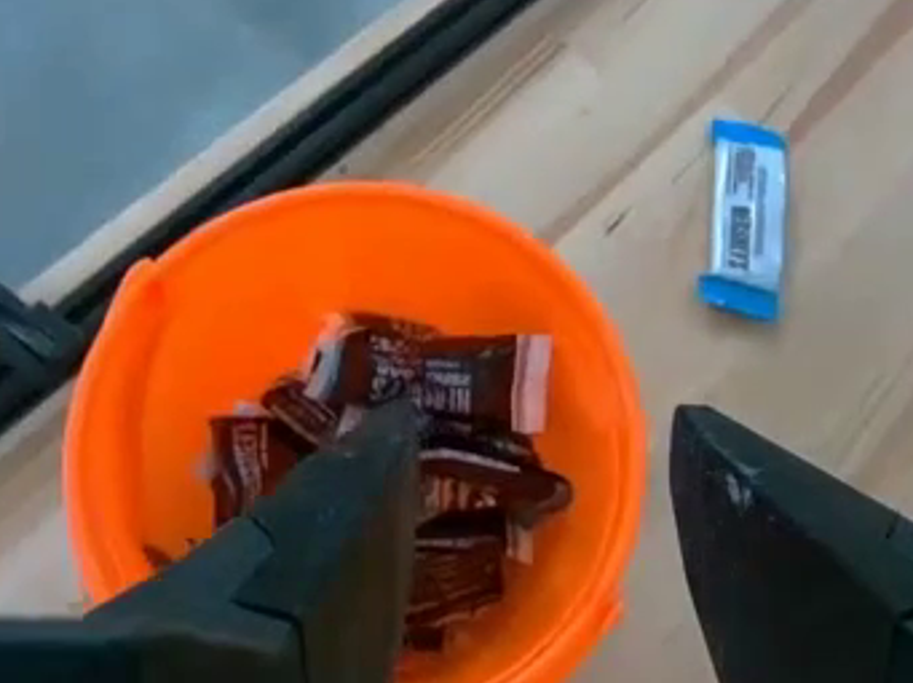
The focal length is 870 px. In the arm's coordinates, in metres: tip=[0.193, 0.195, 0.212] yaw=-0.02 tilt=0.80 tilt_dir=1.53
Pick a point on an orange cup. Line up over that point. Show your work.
Orange cup: pixel (376, 247)
Spot straight below the gripper: (494, 615)
Gap right in the image ≈ -0.039 m
Gap up in the image ≈ 0.099 m
Image right, in the arm's axes = (cos(yaw), sin(yaw)) = (cos(-0.02), sin(-0.02)) = (1.000, -0.020)
Image up, in the arm's axes = (-sin(yaw), cos(yaw)) = (0.020, 1.000)
Move = gap right × image right + gap up × image up = -0.039 × (1.000, -0.020) + 0.099 × (0.020, 1.000) = (-0.037, 0.100) m
Goal = tip + move = (0.193, 0.195) + (-0.037, 0.100) = (0.156, 0.295) m
Length of the move = √((-0.037)² + 0.100²) = 0.107 m
Lined up before the move (within 0.02 m)? 0.107 ≥ 0.02, so no
